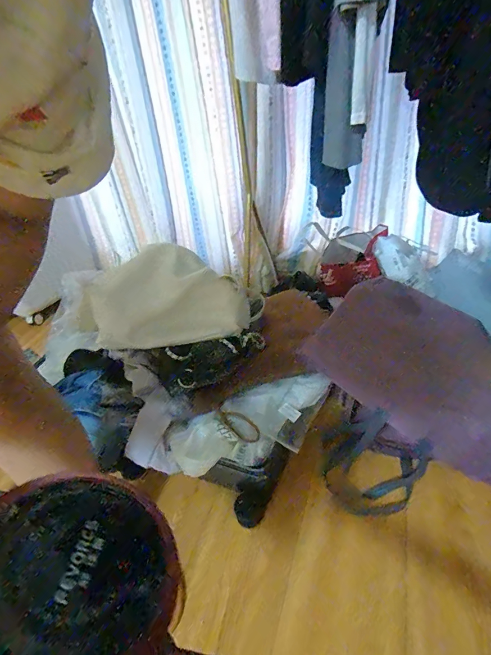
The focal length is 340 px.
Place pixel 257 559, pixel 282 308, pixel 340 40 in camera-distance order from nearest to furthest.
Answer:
pixel 257 559, pixel 340 40, pixel 282 308

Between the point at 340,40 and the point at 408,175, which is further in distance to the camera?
the point at 408,175

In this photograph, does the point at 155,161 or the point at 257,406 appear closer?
the point at 257,406

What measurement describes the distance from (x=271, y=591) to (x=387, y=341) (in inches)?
25.25

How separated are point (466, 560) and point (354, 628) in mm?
236

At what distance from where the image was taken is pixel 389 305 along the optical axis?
999mm

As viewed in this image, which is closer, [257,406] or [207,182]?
[257,406]

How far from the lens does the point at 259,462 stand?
66.2 centimetres

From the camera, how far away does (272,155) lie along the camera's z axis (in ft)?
3.97

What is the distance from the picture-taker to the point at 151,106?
1233 mm

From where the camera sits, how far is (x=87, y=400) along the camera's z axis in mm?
763

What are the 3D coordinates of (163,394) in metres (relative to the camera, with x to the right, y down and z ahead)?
(-0.181, 0.149, 0.762)

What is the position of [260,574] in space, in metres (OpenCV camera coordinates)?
(0.027, 0.447, 0.623)

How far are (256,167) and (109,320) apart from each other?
2.539ft

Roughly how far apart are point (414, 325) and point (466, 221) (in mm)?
506

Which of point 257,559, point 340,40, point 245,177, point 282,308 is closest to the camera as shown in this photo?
point 257,559

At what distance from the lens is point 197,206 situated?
4.477ft

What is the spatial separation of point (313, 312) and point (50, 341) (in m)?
0.74

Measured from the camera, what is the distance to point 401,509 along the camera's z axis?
701mm

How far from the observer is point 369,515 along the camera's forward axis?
706 mm

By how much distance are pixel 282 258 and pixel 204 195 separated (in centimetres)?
40.1

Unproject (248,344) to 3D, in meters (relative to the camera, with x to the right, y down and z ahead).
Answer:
(0.006, 0.040, 0.821)

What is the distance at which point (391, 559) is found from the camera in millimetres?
646
